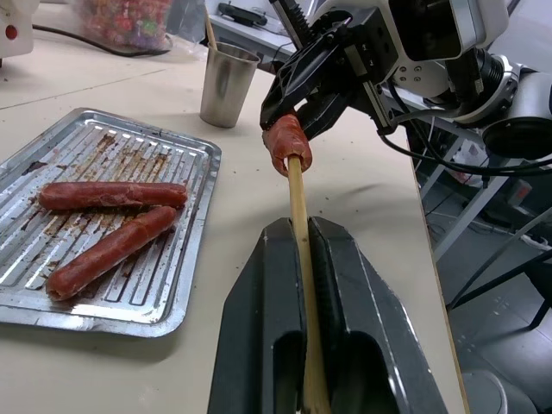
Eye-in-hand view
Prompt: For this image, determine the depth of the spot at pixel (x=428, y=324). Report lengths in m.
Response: 0.257

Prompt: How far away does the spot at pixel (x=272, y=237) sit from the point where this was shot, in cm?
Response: 7.8

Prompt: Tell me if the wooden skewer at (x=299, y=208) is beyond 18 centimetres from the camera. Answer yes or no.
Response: no

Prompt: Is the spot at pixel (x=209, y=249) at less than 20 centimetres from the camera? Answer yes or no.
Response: no

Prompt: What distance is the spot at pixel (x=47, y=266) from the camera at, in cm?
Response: 18.7

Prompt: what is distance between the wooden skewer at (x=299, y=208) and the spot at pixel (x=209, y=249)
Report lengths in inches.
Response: 6.2

